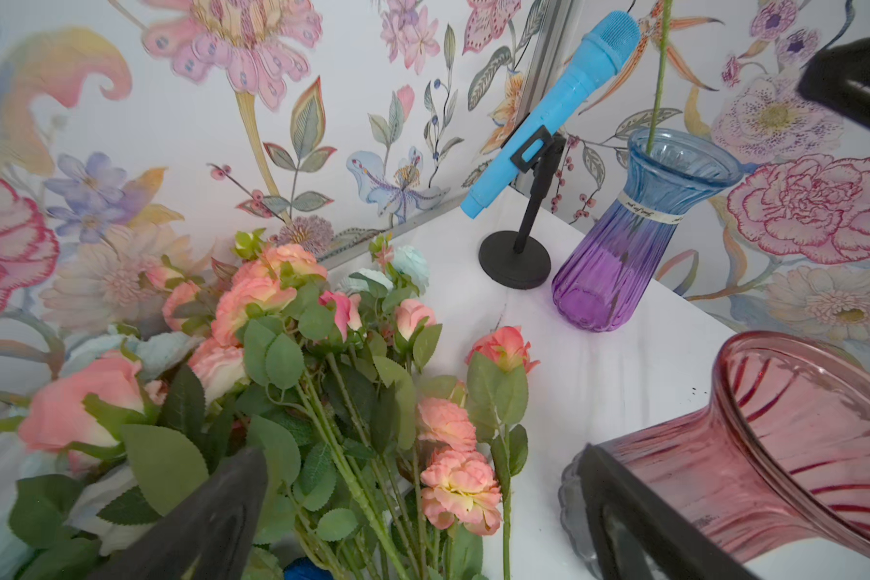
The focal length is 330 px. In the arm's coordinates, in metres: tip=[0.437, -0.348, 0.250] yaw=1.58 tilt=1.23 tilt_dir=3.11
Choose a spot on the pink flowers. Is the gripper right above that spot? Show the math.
Pink flowers: pixel (254, 300)
Going straight down, the gripper lands at: (395, 552)
Gap right in the image ~ -0.132 m
Gap up in the image ~ 0.152 m
Image right, in the arm's axes = (cos(yaw), sin(yaw)) = (cos(1.58), sin(1.58)) = (-0.009, 1.000)
Image up, in the arm's axes = (-sin(yaw), cos(yaw)) = (-1.000, -0.009)
Move = gap right * image right + gap up * image up = -0.132 * (-0.009, 1.000) + 0.152 * (-1.000, -0.009) = (-0.151, -0.133) m
New position = tip + move = (0.437, -0.348) + (-0.151, -0.133) = (0.286, -0.481) m
Length of the move = sqrt((-0.151)**2 + (-0.133)**2) = 0.201 m
Lined up (within 0.02 m)? 0.201 >= 0.02, so no
